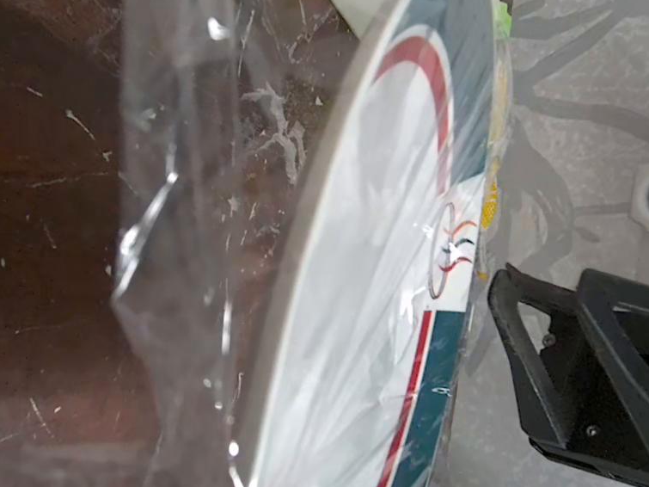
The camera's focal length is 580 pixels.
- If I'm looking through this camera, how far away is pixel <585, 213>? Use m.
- 0.774m
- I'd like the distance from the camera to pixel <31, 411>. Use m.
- 0.183m
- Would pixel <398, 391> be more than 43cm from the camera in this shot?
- no
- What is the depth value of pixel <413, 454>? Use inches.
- 7.7in
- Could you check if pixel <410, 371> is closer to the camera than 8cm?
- no
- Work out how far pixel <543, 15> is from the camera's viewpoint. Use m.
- 0.822m
